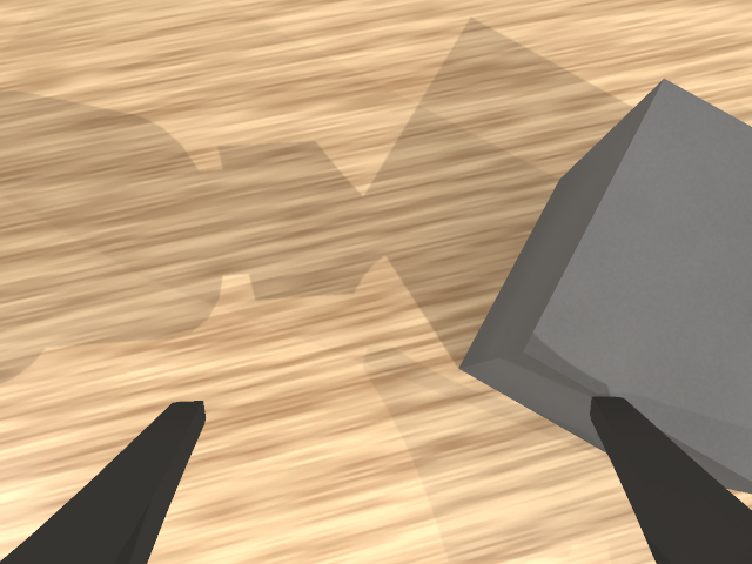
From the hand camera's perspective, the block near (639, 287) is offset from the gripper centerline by 2.0 cm up.
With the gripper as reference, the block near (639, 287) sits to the right.
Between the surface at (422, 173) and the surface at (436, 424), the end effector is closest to the surface at (436, 424).
